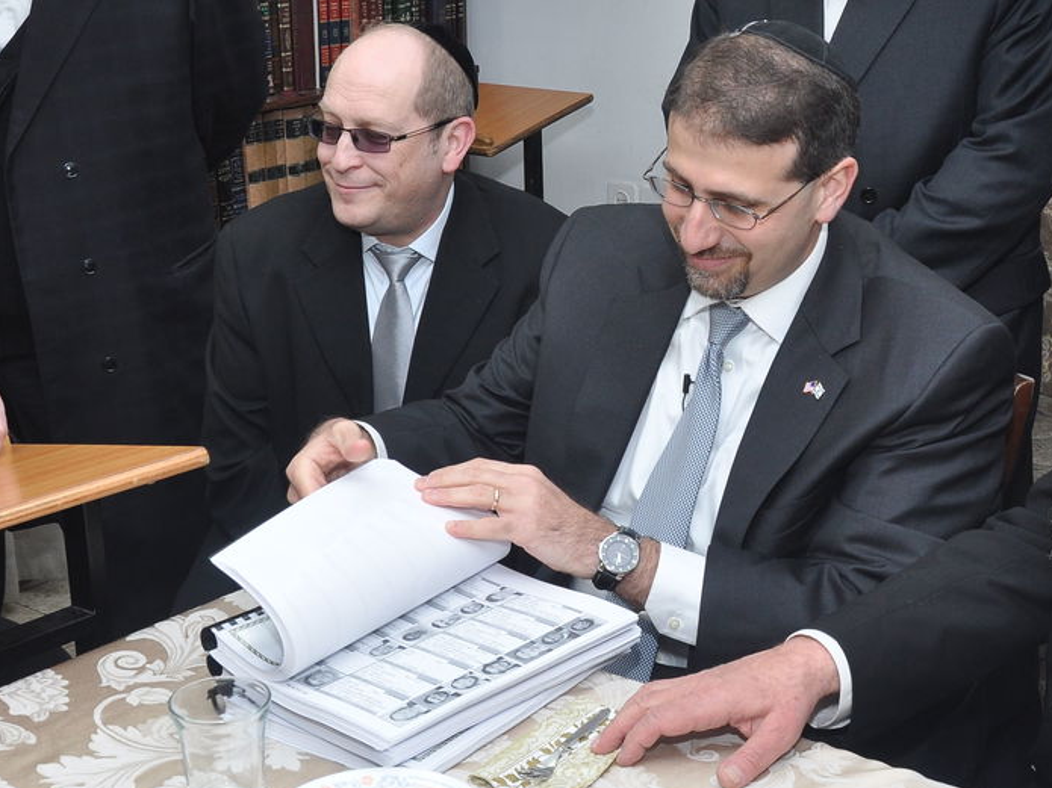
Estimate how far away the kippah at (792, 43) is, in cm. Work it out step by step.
Endpoints: (731, 31), (850, 78)
Actual span ≈ 12.9 cm
Apparent span = √((850 - 731)² + (78 - 31)²) = 128 px
Focal length ≈ 1820 px
Depth = focal length × actual span / apparent span = 1820 × 12.9 / 128 = 183.4 cm
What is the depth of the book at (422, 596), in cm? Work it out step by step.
Endpoints: (215, 558), (635, 637)
Actual span ≈ 40.0 cm
Apparent span = √((635 - 215)² + (637 - 558)²) = 427 px
Depth = focal length × actual span / apparent span = 1820 × 40.0 / 427 = 170.5 cm
